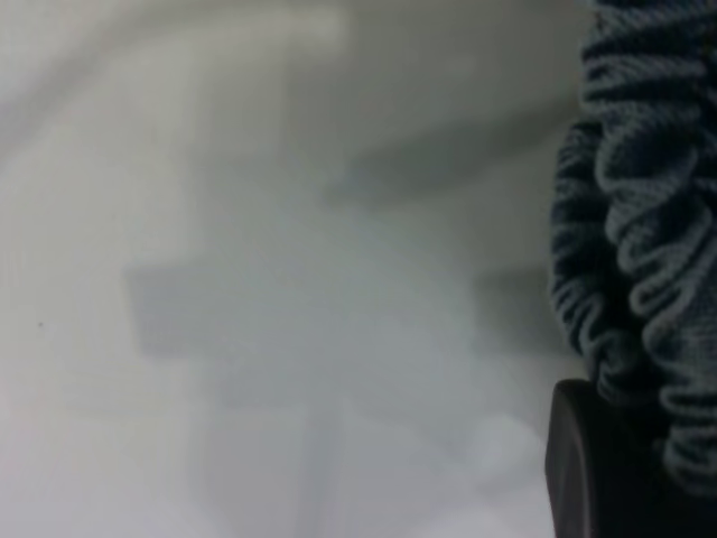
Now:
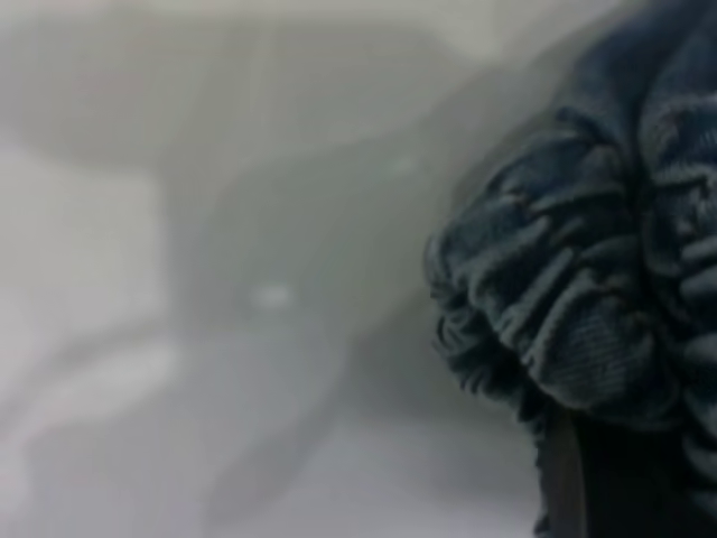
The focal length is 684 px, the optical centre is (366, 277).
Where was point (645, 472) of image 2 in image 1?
on the gripper
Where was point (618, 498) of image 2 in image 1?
on the gripper
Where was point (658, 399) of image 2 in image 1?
moved
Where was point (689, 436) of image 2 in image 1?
on the gripper
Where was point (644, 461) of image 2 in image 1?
on the gripper
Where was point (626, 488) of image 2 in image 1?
on the gripper
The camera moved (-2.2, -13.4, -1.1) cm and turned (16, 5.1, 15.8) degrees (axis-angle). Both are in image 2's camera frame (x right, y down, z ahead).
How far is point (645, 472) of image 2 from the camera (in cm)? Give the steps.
In image 1: it moves with the camera, so can't triangulate
Depth ≈ 9.9 cm
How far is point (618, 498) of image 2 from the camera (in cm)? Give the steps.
In image 1: it moves with the camera, so can't triangulate
Depth ≈ 9.1 cm
